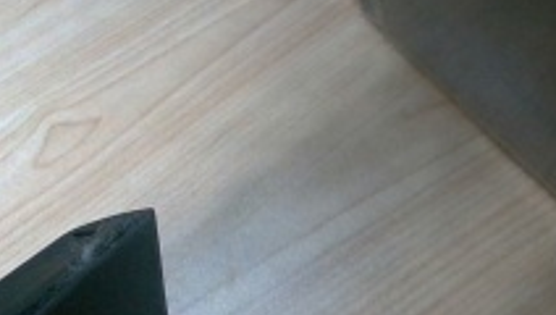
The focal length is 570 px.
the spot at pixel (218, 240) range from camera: 154mm
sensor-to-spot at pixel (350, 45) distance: 173mm
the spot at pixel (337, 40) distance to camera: 175mm
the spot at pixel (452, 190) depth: 146mm
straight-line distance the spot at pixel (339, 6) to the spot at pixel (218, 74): 42mm
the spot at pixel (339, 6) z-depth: 180mm
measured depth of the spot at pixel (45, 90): 187mm
